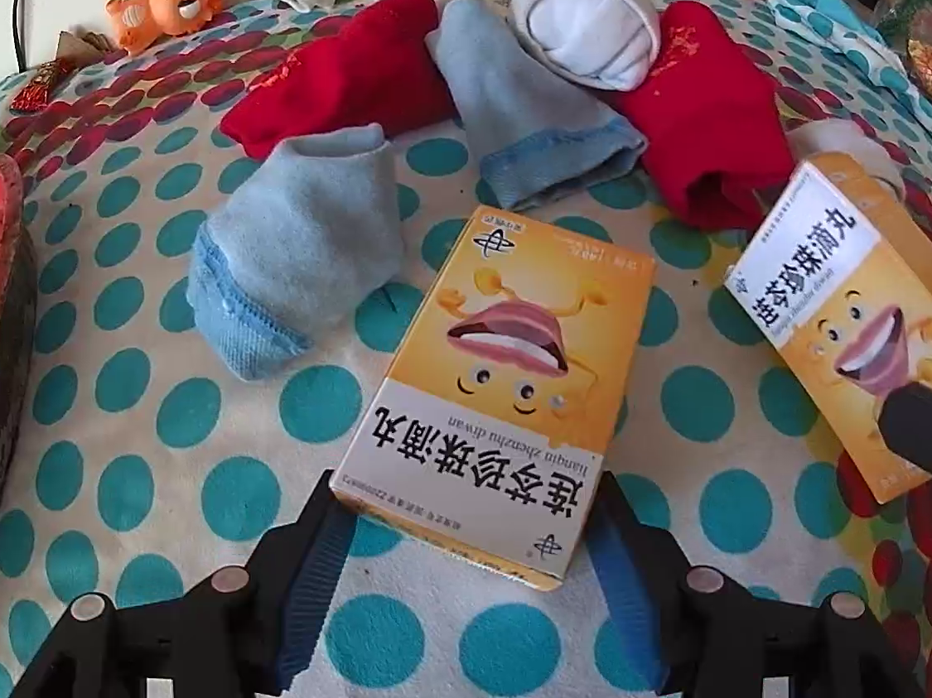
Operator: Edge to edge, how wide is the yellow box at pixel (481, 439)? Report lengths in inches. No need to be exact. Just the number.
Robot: 2
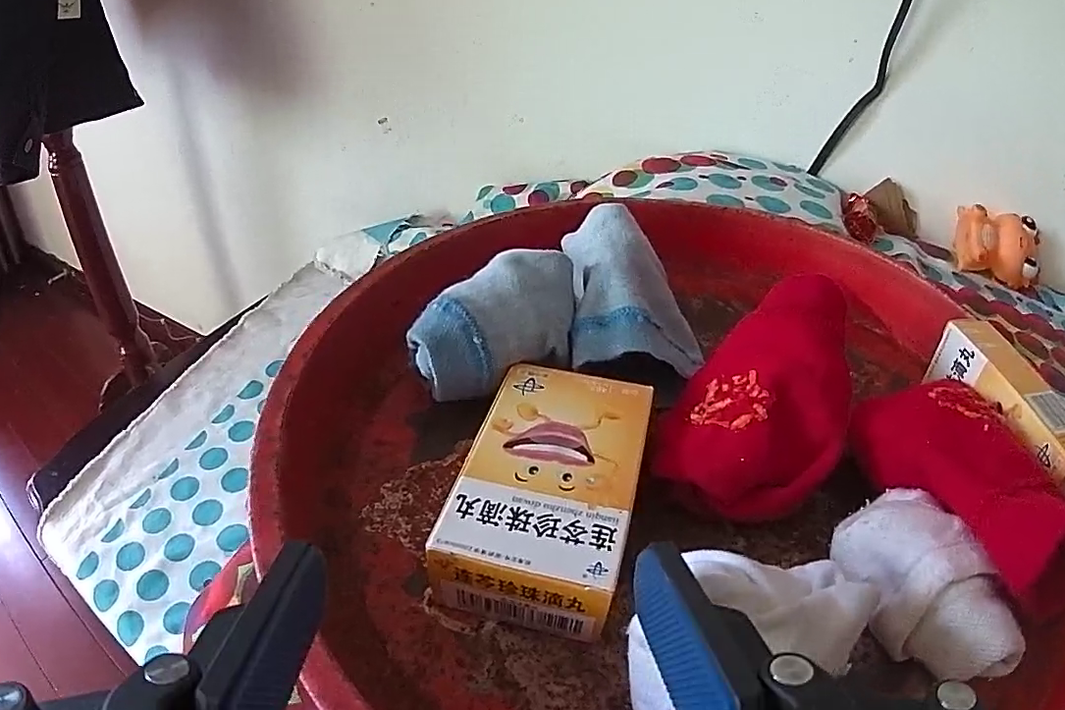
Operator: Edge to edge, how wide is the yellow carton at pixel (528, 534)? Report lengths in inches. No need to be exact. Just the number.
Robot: 2
